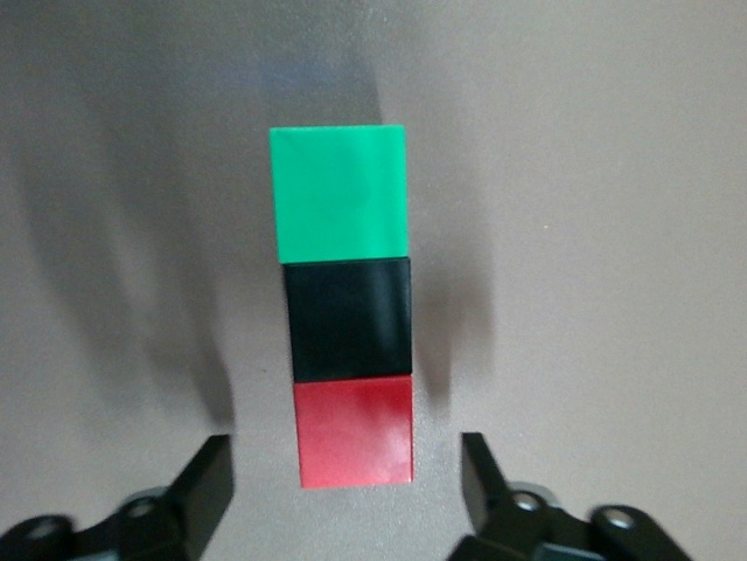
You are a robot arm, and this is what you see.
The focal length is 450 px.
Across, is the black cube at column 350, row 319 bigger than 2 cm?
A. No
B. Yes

B

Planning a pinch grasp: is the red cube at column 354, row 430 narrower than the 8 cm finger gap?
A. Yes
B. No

A

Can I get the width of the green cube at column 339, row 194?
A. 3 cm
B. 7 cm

A

